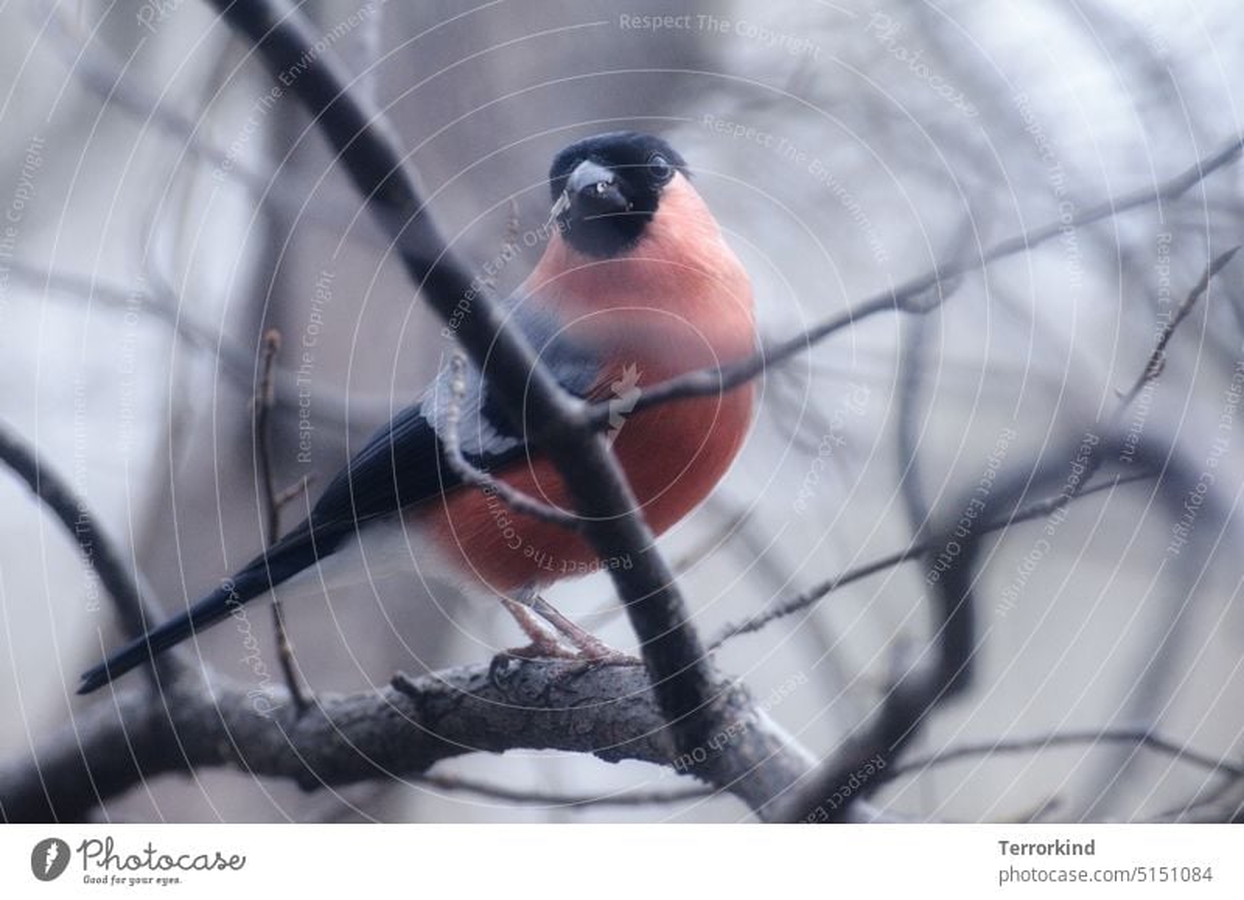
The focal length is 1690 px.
Question: Estimate the true distance between the spot at pixel (x=670, y=541) and the bird at (x=601, y=350). Roughly is fine.
Answer: 4 centimetres

Question: camera to the bird distance pls
Roughly is fine.
Answer: 30 centimetres

Question: What's the depth of the spot at pixel (x=101, y=439) in this frame? Roughly is fine.
Answer: 30 centimetres

